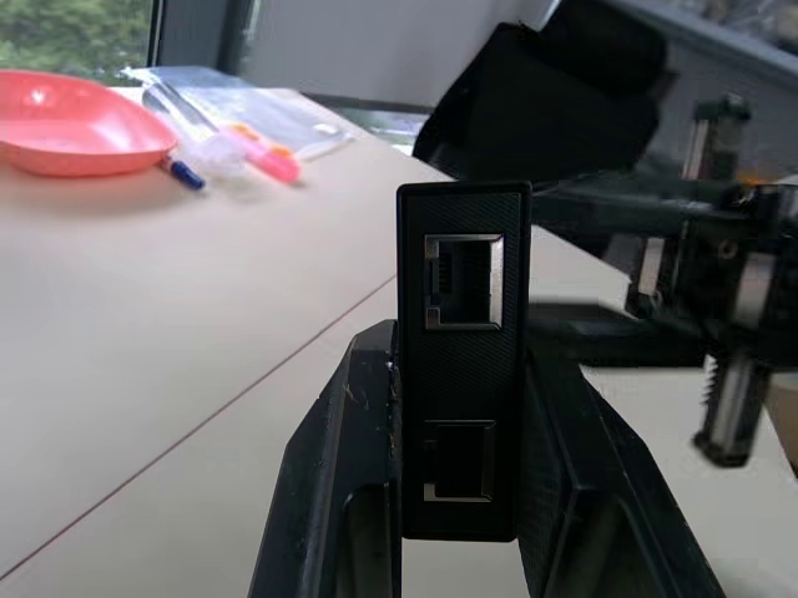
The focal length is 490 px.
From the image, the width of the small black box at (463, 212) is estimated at 2.0 centimeters.
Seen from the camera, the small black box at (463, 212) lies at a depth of 7.9 centimeters.
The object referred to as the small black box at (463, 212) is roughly 6.0 centimeters long.
